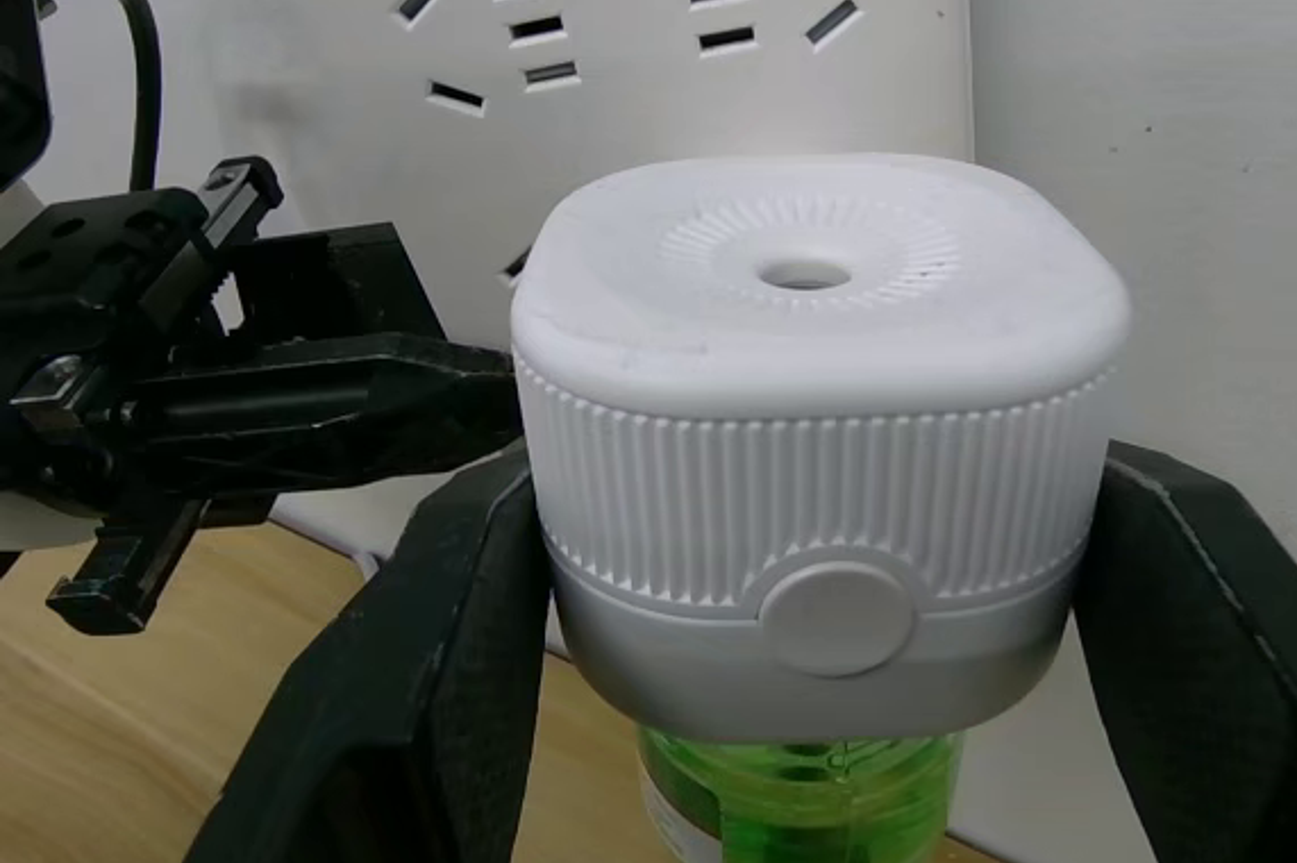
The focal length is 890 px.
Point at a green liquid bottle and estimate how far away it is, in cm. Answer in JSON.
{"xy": [796, 827], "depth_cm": 10.1}
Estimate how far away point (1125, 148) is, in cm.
14.8
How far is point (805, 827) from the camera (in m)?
0.101
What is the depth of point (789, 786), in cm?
9.5
